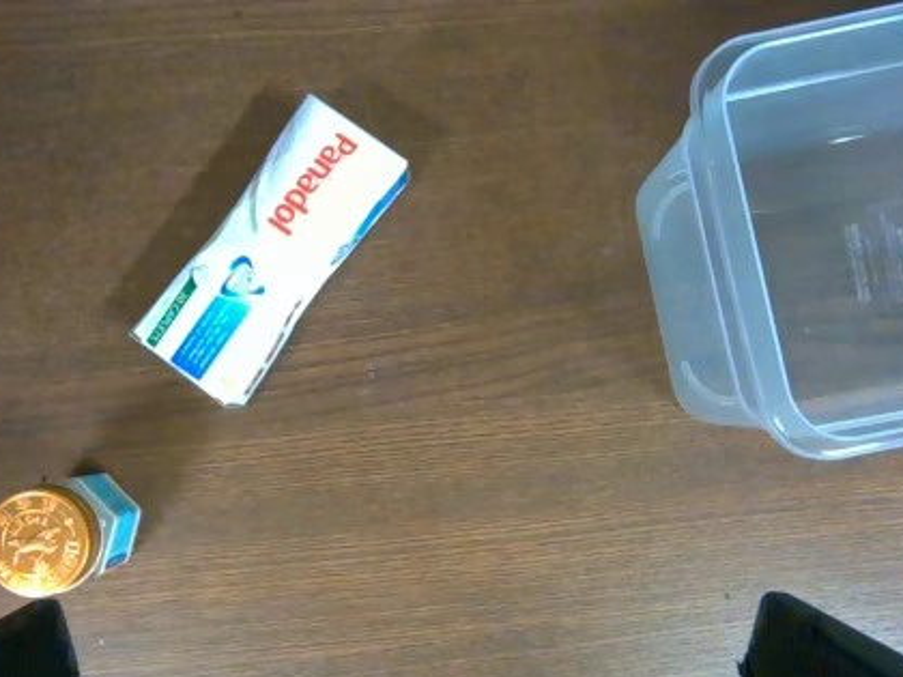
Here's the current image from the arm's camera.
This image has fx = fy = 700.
Operator: From this vantage point, how far off is the container seen at [871, 200]?
Robot: Somewhere near 0.311m.
Operator: To get my fingers lined up with the container seen at [871, 200], which way and how far do I move sideways?
Robot: About 0.204m right.
Operator: Should the gripper go up or down in the onboard camera view so it's aimed squarely at the container seen at [871, 200]?
Robot: Go up.
